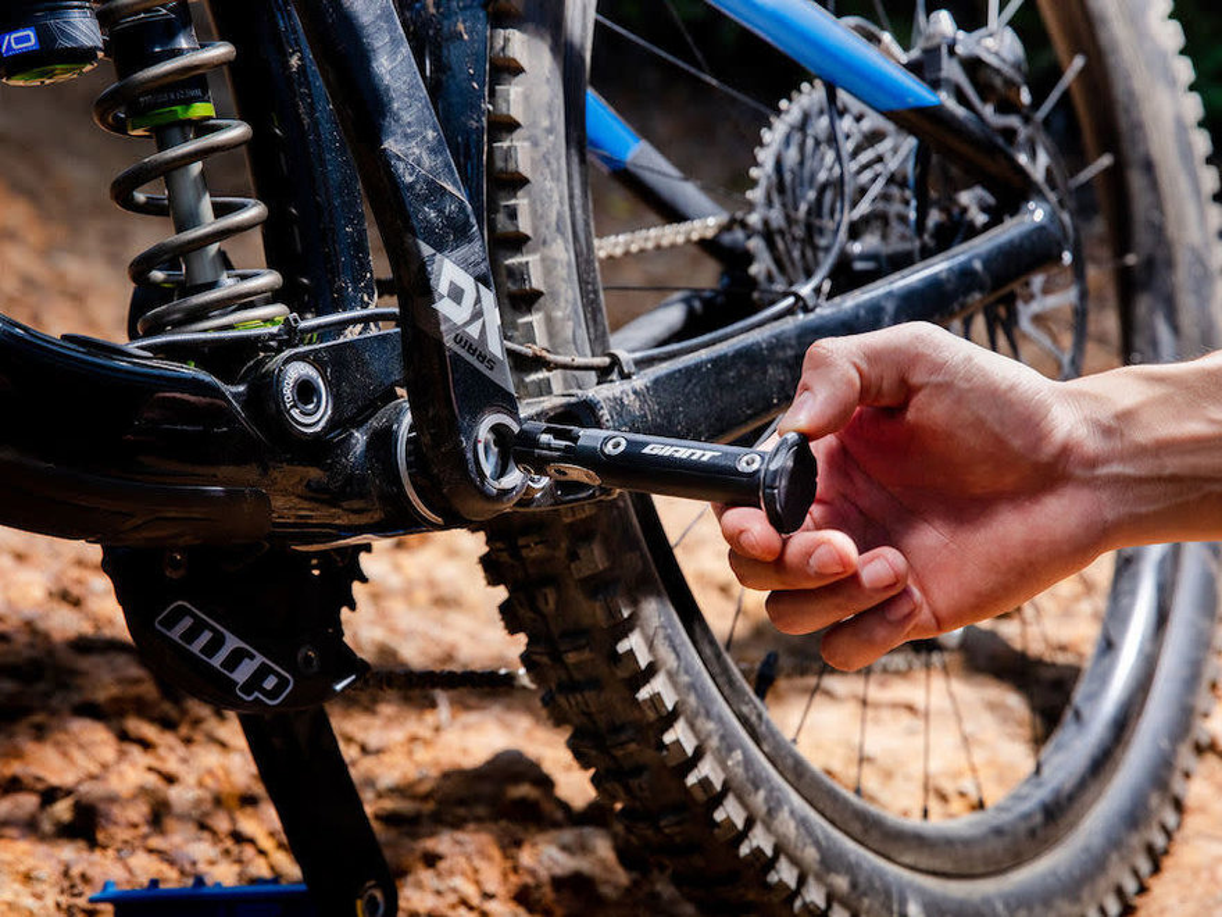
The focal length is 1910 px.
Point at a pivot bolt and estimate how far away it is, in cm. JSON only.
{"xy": [303, 396], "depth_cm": 63.3}
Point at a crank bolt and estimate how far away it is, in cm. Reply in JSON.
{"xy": [499, 453], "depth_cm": 63.7}
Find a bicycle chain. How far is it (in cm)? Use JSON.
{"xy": [663, 236], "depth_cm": 89.9}
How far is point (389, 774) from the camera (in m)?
0.945
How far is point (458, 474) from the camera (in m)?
0.625
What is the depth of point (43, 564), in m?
1.044
